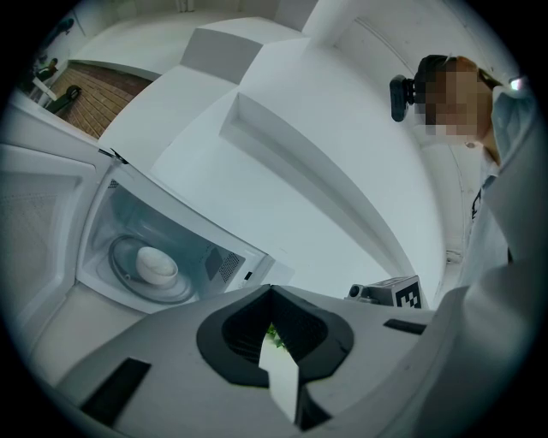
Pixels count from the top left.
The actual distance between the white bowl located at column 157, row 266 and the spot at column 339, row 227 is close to 0.80m.
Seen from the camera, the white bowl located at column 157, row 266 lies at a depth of 0.22m.
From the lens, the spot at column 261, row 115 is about 0.47m away.
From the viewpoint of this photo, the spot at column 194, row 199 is 0.50m away.
